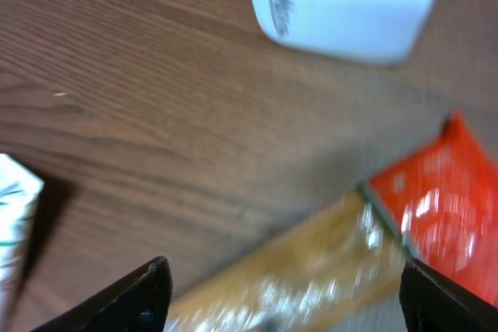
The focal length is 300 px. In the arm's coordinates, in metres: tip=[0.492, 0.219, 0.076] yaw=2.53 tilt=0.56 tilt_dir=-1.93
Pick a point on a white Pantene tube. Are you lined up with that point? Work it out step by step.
White Pantene tube: pixel (17, 185)
Where the gripper would land: (305, 239)
Error right in the picture ≈ -0.186 m
Error up in the picture ≈ 0.031 m
Picture right, in the arm's axes = (cos(yaw), sin(yaw)) = (cos(2.53), sin(2.53)) = (-0.819, 0.574)
Picture up, in the arm's axes = (-sin(yaw), cos(yaw)) = (-0.574, -0.819)
Move = error right · picture right + error up · picture up = -0.186 · (-0.819, 0.574) + 0.031 · (-0.574, -0.819) = (0.135, -0.132) m
Target = tip + move = (0.492, 0.219) + (0.135, -0.132) = (0.627, 0.087) m
Distance to move = √(0.135² + (-0.132)²) = 0.189 m
Lined up (within 0.02 m)? 0.189 ≥ 0.02, so no
